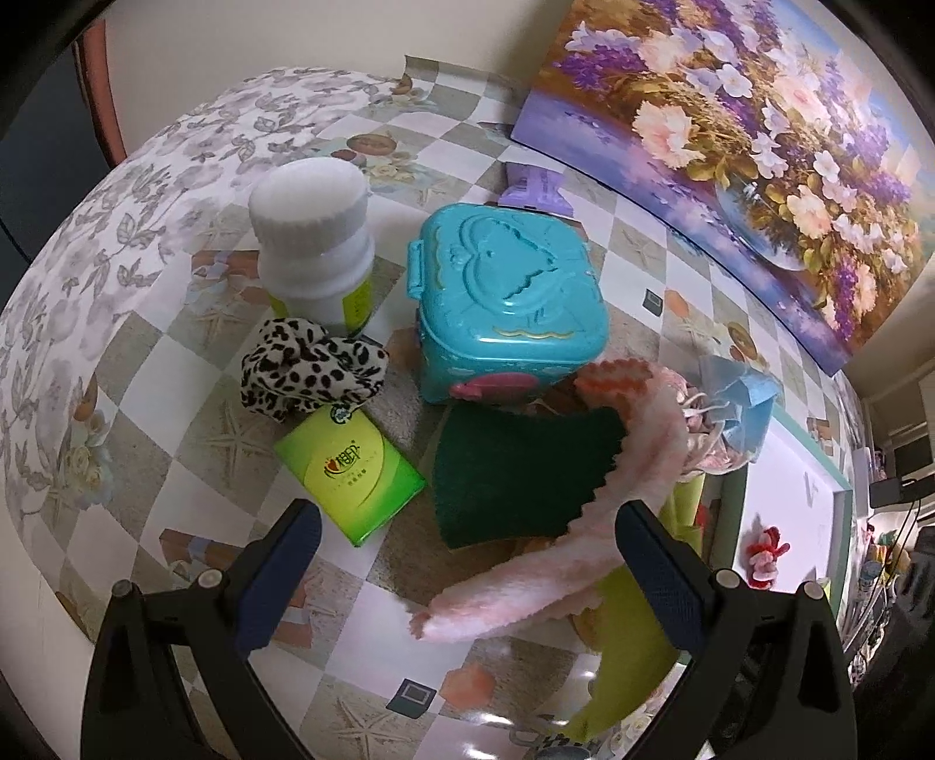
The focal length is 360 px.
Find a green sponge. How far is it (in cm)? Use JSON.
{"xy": [508, 476], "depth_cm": 16.3}
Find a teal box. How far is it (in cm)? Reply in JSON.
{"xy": [504, 286], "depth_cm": 13.3}
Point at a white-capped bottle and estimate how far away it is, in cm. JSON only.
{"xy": [310, 204], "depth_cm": 11.2}
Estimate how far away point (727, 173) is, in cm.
25.3
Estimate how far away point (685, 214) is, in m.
0.31
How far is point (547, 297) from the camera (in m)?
0.14
